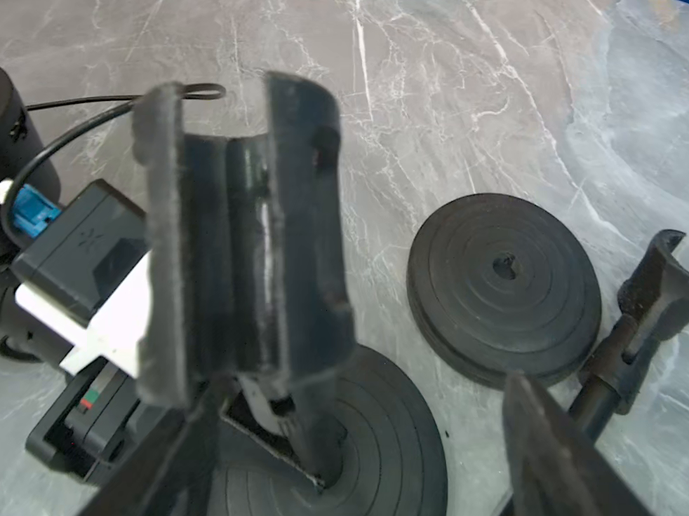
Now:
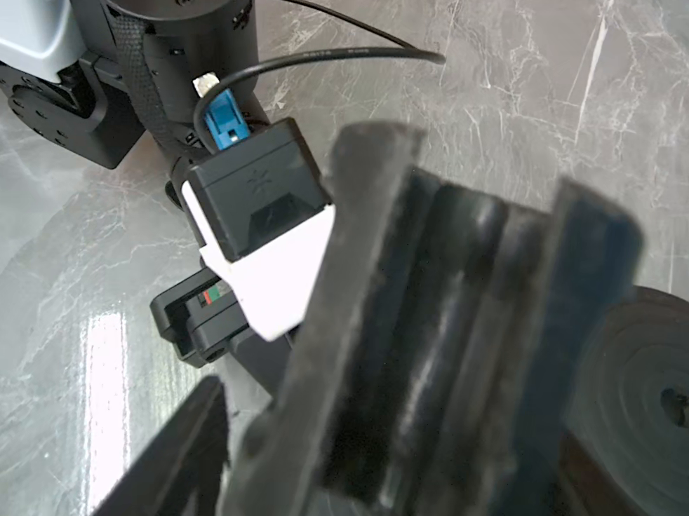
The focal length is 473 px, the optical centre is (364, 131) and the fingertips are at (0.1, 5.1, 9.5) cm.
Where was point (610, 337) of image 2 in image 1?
[446, 245]
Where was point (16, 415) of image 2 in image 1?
out of view
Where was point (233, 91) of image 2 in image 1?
[34, 183]
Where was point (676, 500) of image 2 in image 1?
[529, 330]
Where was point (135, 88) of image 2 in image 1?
out of view
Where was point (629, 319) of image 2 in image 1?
[454, 226]
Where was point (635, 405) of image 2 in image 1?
[479, 283]
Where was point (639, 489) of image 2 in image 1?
[503, 338]
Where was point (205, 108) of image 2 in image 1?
[10, 210]
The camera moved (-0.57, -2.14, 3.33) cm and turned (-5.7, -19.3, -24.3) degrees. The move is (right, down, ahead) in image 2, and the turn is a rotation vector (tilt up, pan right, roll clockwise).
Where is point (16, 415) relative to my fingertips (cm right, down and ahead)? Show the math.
Same point in image 1: out of view, so can't triangulate
Depth ≈ 22.8 cm
Right of the camera ≈ -16.8 cm
Down from the camera ≈ 12.8 cm
From the fingertips = (right, down, depth) - fingertips = (-16.8, 12.8, 22.8) - (0.1, 5.1, 9.5) = (-16.9, 7.7, 13.3) cm
Is that point where the fingertips would close? no
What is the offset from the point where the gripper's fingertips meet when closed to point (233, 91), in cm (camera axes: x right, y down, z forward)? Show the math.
Same point in image 1: (34, 183)
Lens distortion: small, but non-square pixels can throw off triangulation
Depth ≈ 20.4 cm
Right of the camera = (x - centre x) · depth / focal length = (233 - 364) · 20.4 / 473 = -5.6 cm
Down from the camera = (y - centre y) · depth / focal length = (91 - 131) · 20.4 / 473 = -1.7 cm
From the fingertips = (right, down, depth) - fingertips = (-5.6, -1.7, 20.4) - (0.1, 5.1, 9.5) = (-5.7, -6.8, 10.9) cm
Is that point where the fingertips would close? no
